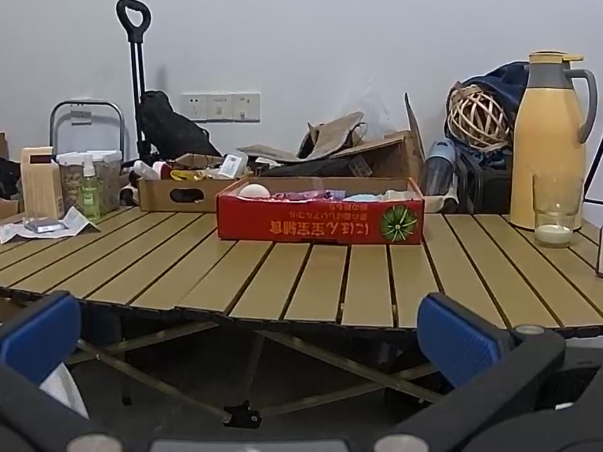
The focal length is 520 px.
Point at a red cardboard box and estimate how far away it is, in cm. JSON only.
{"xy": [242, 219], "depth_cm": 81.8}
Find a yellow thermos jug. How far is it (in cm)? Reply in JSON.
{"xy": [550, 127], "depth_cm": 76.6}
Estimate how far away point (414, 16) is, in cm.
146.7
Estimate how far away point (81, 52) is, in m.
1.708
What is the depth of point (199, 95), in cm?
164.4
